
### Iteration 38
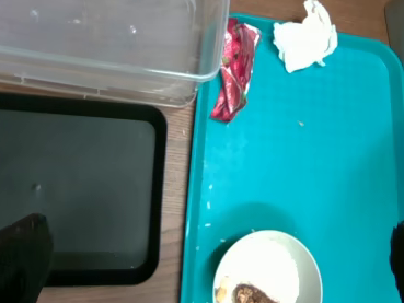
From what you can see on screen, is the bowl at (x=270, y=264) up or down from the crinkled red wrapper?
down

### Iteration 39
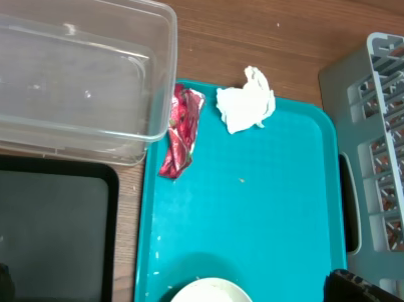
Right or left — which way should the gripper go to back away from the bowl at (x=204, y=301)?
left
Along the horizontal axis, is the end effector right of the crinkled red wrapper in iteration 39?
no
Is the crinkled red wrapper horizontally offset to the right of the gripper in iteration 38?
yes
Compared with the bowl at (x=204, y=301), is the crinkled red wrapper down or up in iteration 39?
up
